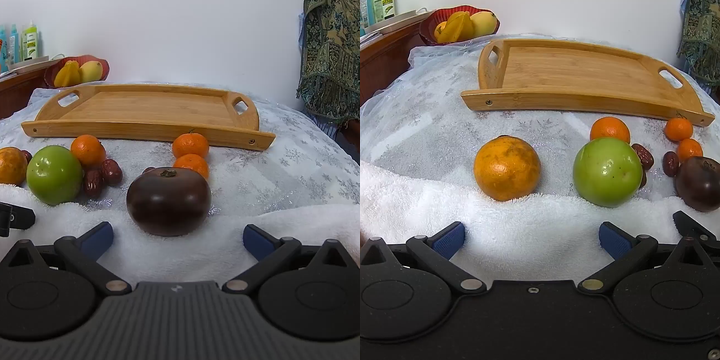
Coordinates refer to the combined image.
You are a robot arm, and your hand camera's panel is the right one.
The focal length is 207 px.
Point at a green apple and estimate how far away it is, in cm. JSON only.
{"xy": [607, 172], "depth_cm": 14.3}
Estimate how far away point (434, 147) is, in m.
0.20
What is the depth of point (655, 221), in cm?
15.0
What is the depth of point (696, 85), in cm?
42.8
